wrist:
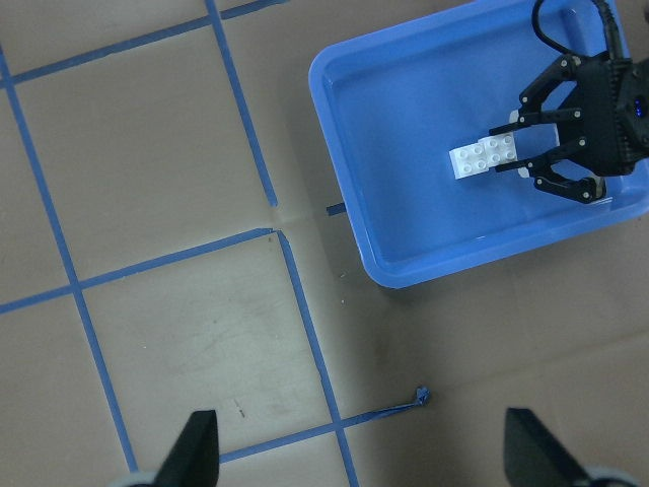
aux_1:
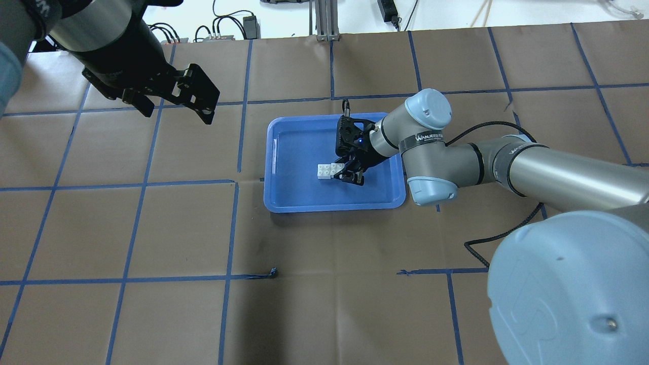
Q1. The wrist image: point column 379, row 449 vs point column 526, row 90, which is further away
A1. When point column 379, row 449 and point column 526, row 90 are compared by camera distance, the farther is point column 379, row 449.

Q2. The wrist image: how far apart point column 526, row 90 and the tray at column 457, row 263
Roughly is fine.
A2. The segment joining point column 526, row 90 and the tray at column 457, row 263 has a length of 18 centimeters.

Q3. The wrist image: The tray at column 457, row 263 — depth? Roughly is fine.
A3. The tray at column 457, row 263 has a depth from the camera of 51 centimeters.

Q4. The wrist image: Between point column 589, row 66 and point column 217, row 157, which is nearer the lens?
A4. Between point column 217, row 157 and point column 589, row 66, the lens is nearest to point column 589, row 66.

